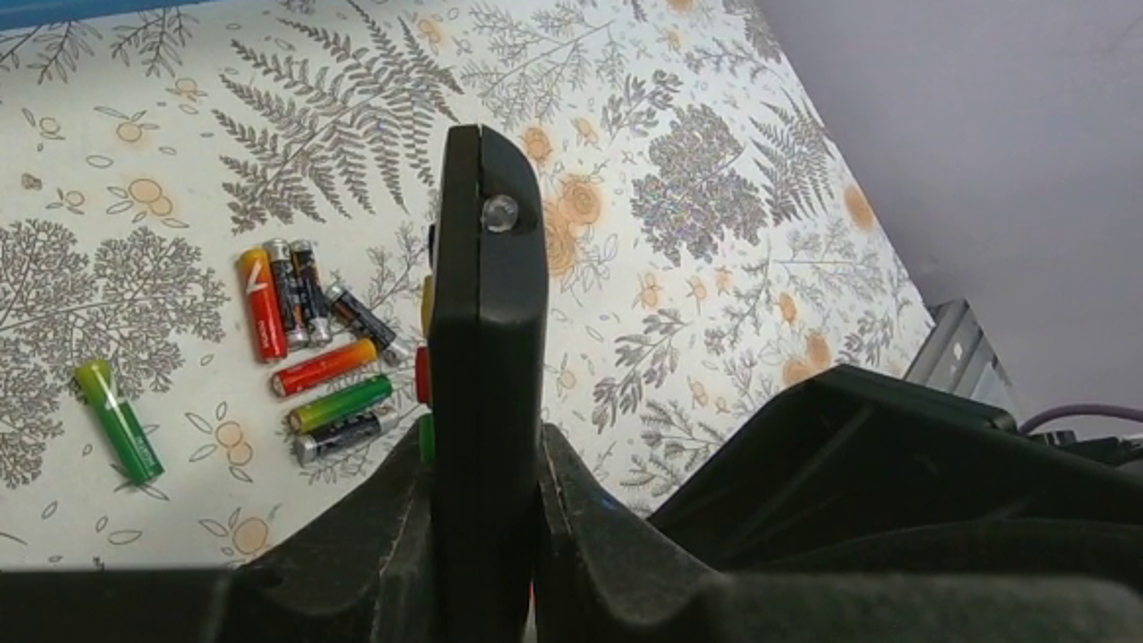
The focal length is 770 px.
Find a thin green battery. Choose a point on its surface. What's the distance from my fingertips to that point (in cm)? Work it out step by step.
Where the fingertips would meet: pixel (491, 436), depth ≈ 14.9 cm
Thin green battery: pixel (117, 419), depth ≈ 24.6 cm
Forward = object depth - fingertip depth = 24.6 - 14.9 = 9.7 cm
Right of the fingertips ≈ -12.1 cm
Down from the fingertips ≈ 0.7 cm
Straight-line distance = √(forward² + right² + down²) = √(9.7² + (-12.1)² + 0.7²) = 15.5 cm
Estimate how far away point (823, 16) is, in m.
0.656
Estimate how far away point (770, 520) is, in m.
0.164
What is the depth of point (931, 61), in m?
0.621
